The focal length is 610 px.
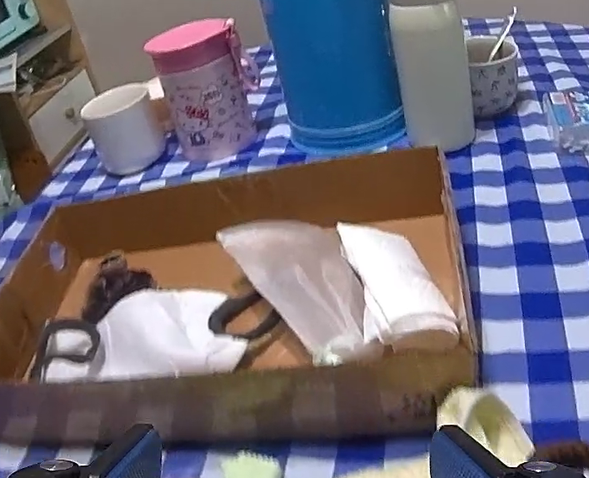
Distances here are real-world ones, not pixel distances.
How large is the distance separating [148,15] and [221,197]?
1031 millimetres

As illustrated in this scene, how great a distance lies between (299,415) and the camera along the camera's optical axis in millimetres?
334

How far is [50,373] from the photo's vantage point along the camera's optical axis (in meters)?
0.421

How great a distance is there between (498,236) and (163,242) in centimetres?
28.3

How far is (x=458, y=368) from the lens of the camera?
0.302 meters

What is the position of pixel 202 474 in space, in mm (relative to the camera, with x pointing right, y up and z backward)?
(-55, -137, -345)

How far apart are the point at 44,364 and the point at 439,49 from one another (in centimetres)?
41.8

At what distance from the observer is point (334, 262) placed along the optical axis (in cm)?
42.5

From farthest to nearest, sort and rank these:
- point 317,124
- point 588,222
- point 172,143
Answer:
point 172,143, point 317,124, point 588,222

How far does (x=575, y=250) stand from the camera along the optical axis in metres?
0.433

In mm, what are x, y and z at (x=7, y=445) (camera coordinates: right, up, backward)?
(-206, -145, -396)

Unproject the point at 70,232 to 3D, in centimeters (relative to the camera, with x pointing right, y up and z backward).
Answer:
(-20.3, 0.8, -54.2)

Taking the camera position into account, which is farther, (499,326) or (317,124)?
(317,124)

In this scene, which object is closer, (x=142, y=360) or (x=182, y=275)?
(x=142, y=360)

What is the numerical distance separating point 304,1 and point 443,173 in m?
0.230

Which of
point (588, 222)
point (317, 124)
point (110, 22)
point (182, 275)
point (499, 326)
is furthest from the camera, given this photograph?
point (110, 22)

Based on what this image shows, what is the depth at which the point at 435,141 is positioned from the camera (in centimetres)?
58.2

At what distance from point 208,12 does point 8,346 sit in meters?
1.087

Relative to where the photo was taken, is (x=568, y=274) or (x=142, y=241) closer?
(x=568, y=274)

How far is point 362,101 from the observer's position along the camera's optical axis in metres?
0.596

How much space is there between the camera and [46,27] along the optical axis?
54.87 inches

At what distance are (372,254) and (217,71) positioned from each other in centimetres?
30.8

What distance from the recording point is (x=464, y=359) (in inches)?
11.73
